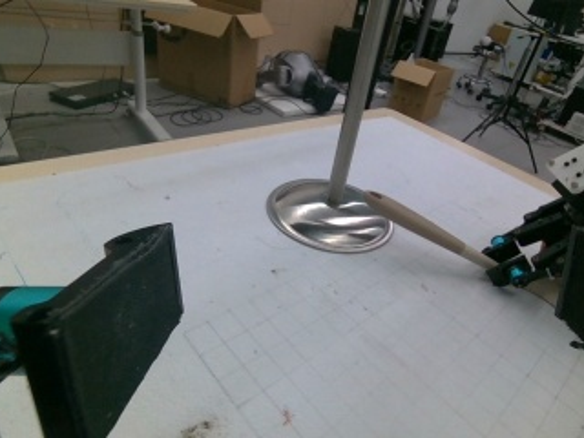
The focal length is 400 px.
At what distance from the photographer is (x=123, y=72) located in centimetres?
230.3

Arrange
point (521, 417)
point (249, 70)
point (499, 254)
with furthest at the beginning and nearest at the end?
point (249, 70), point (499, 254), point (521, 417)

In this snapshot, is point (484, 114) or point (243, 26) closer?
point (243, 26)

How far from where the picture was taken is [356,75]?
0.38 m

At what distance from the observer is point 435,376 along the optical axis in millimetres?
293

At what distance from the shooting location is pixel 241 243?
39.5 centimetres

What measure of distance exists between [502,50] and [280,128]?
369.7 centimetres

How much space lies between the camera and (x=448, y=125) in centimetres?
287.9

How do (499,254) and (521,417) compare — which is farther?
(499,254)

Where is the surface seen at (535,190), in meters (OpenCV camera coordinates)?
(0.401, -0.047, 0.617)

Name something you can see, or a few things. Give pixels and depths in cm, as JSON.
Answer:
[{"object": "handle", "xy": [424, 229], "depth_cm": 39.4}]

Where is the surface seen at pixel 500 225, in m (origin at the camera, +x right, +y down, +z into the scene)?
(0.278, 0.009, 0.504)

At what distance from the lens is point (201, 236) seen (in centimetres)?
39.5

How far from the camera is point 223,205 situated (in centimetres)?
44.4

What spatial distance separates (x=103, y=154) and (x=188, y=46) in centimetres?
202.8

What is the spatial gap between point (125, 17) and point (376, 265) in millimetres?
2089

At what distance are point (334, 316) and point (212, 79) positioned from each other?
88.39 inches

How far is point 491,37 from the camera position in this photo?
3636mm
